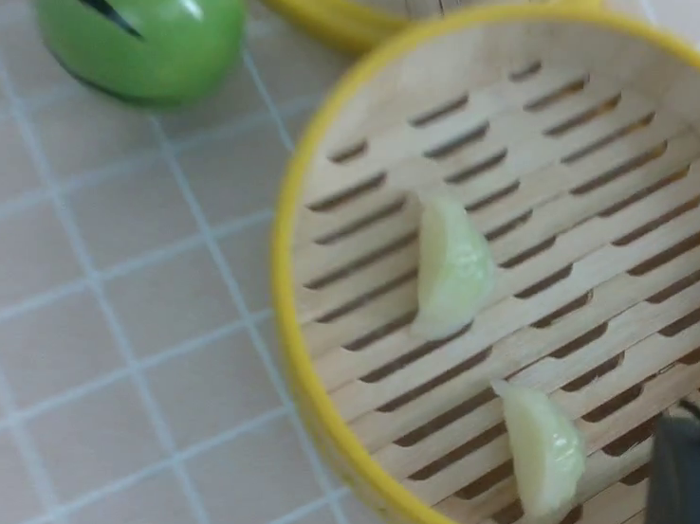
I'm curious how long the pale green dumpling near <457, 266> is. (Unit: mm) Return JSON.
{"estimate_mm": 50}

